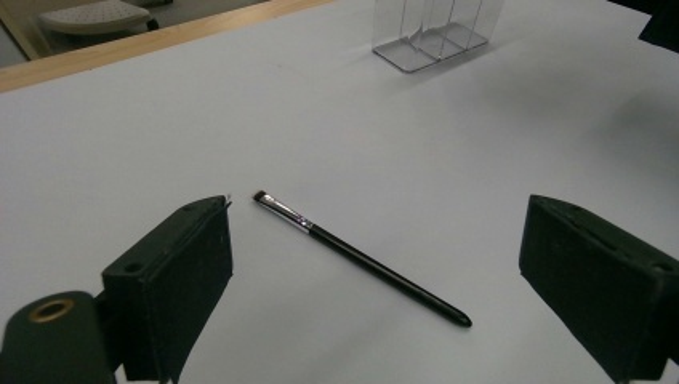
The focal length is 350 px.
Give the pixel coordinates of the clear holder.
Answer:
[433,36]

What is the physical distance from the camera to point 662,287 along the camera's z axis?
0.06m

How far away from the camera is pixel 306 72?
1.099 feet

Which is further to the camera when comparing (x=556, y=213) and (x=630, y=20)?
(x=630, y=20)

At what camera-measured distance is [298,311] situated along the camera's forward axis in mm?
184

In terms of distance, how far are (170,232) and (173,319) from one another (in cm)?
1.8

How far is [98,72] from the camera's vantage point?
1.072 feet

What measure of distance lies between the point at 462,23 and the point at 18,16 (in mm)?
1364

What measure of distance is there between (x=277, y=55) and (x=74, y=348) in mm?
346

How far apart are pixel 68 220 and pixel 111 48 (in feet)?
0.89

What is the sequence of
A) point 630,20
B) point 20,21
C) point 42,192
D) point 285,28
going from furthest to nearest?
point 20,21, point 630,20, point 285,28, point 42,192

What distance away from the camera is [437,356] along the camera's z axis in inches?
6.71

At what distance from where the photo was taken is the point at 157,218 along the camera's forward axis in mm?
221

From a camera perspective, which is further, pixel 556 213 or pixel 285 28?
pixel 285 28

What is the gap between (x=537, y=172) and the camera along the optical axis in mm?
255

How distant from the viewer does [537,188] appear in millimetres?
245

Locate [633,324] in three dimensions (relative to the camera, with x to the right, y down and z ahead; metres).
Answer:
(0.055, 0.025, 0.064)

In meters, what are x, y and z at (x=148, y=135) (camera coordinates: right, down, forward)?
(-0.151, -0.045, 0.272)
